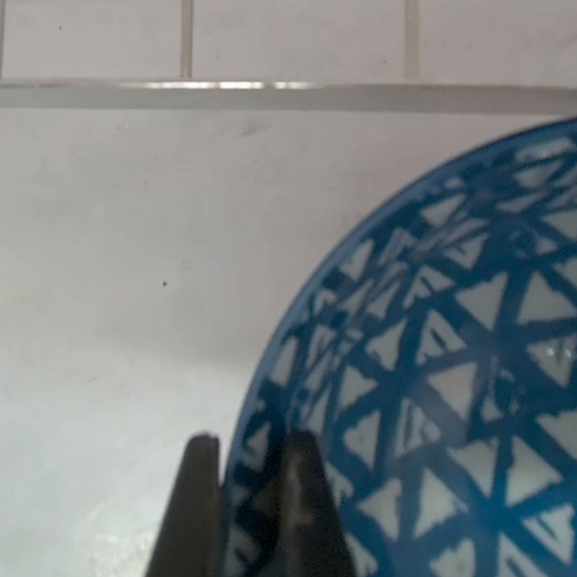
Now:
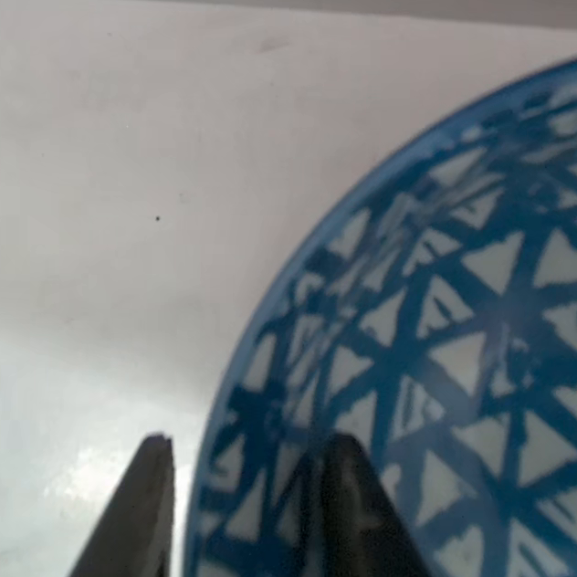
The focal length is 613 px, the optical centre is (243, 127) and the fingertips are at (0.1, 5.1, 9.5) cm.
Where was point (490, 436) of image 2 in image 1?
[481, 458]
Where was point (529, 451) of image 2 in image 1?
[515, 472]
